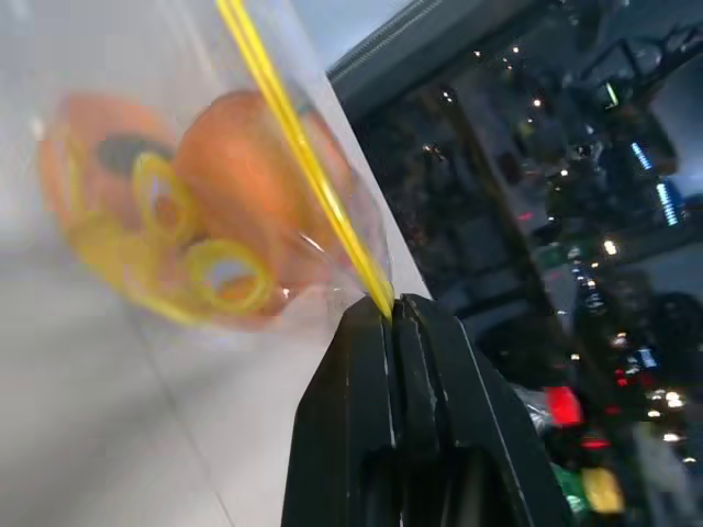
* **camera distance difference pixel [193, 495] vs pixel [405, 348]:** 163 mm
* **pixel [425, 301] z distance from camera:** 83 mm
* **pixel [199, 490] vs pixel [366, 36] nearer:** pixel [199, 490]
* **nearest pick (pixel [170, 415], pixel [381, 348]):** pixel [381, 348]
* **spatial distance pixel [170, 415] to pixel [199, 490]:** 44 mm
